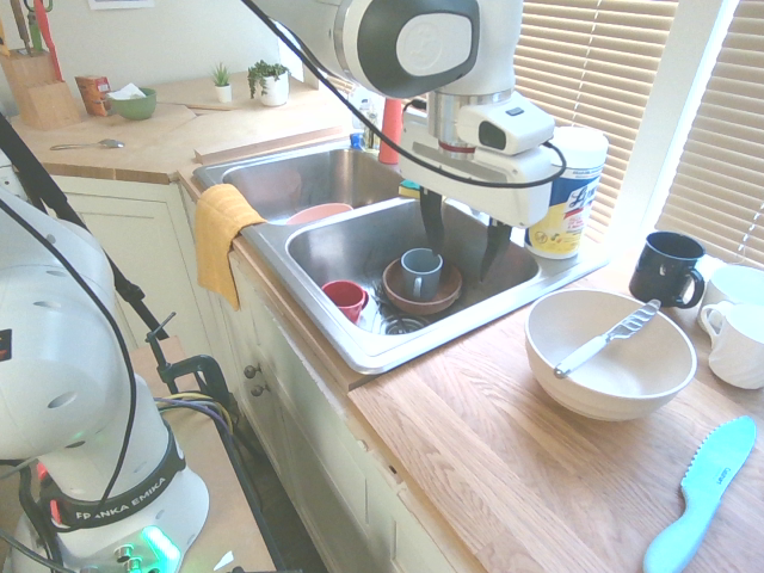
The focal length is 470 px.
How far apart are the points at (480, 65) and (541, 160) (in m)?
0.10
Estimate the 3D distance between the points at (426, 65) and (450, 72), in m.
0.02
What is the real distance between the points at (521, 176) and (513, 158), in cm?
1.8
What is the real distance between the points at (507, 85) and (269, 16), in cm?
22.8
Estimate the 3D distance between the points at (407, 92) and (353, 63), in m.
0.05
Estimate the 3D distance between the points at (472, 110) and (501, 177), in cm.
7.2
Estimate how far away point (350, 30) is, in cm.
36.8
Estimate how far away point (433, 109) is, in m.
0.46
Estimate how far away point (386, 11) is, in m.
0.35
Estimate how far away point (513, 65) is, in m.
0.43
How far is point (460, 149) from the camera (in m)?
0.48
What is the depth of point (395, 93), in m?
0.39
